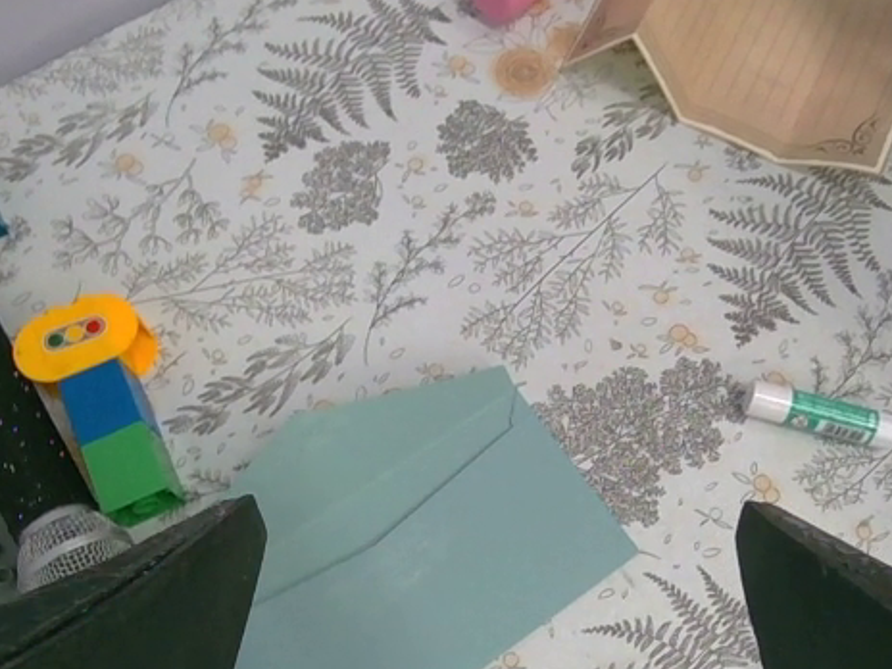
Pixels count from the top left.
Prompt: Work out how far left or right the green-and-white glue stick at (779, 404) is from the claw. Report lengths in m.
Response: 0.15 m right

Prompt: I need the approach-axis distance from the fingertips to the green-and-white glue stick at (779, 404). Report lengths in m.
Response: 0.21 m

